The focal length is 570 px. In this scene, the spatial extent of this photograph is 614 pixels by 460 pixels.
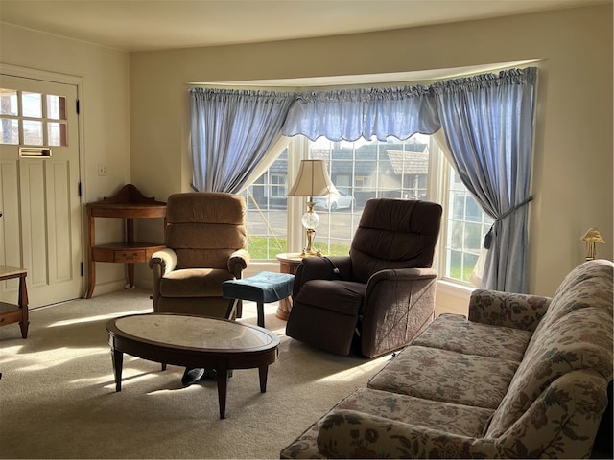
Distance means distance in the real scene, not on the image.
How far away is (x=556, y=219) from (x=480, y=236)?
0.79 meters

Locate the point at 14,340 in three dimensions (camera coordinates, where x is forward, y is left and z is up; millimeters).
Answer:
(3963, 2038, -773)

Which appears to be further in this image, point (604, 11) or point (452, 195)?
point (452, 195)

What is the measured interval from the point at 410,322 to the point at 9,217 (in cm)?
325

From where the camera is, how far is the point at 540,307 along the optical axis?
3037mm

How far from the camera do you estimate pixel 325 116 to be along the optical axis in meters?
5.20

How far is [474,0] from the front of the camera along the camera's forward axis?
12.1 feet

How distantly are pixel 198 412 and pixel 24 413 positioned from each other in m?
0.86

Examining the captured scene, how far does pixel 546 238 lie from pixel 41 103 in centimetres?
414

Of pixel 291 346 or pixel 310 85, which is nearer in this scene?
pixel 291 346

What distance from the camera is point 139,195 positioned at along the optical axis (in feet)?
18.3

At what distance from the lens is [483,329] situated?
3.00 meters

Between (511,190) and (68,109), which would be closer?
(511,190)

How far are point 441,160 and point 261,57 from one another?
1831 mm

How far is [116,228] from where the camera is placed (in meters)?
5.58

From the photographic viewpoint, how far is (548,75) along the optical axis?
3.92 metres

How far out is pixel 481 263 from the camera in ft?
14.9

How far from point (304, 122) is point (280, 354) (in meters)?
2.39

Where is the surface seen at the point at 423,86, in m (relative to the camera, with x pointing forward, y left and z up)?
(4.76, -0.98, 1.20)

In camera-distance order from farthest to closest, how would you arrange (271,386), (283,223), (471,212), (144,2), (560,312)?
(283,223), (471,212), (144,2), (271,386), (560,312)

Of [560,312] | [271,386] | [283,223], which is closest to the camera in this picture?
[560,312]

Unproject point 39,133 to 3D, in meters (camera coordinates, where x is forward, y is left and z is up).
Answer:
(4.77, 2.24, 0.81)

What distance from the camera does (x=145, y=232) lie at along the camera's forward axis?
18.7 feet
